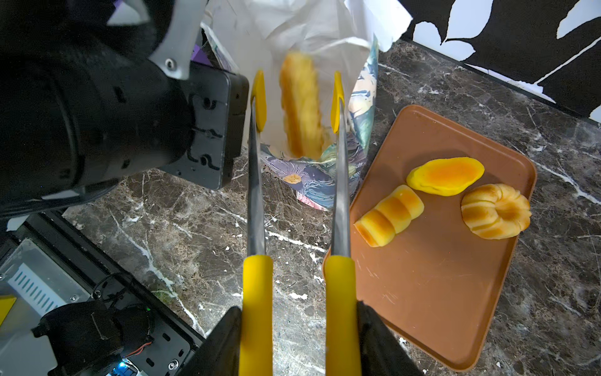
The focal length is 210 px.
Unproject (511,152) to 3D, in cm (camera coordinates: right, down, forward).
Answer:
(40.5, -7.4, 39.8)

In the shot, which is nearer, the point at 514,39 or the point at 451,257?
the point at 451,257

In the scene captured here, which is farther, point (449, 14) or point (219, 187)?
point (449, 14)

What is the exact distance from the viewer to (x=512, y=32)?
40.0cm

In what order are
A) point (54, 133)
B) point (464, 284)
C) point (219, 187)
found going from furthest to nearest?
point (464, 284) → point (219, 187) → point (54, 133)

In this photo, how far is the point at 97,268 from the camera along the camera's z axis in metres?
0.388

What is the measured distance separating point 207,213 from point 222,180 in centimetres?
29.7

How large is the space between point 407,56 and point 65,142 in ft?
1.916

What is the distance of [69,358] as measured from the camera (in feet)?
0.750

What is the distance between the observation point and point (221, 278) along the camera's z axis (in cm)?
37.5

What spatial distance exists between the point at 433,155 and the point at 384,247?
0.197 meters

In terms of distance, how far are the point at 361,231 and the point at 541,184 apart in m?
0.358

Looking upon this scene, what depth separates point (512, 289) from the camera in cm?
35.4

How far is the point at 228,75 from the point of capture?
0.114m

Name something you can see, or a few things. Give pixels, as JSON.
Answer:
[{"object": "ridged loaf", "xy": [300, 104]}]

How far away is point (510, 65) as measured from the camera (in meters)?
0.441

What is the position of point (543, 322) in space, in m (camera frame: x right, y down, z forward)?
(0.398, 0.194, 0.340)

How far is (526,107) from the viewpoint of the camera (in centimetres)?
43.2
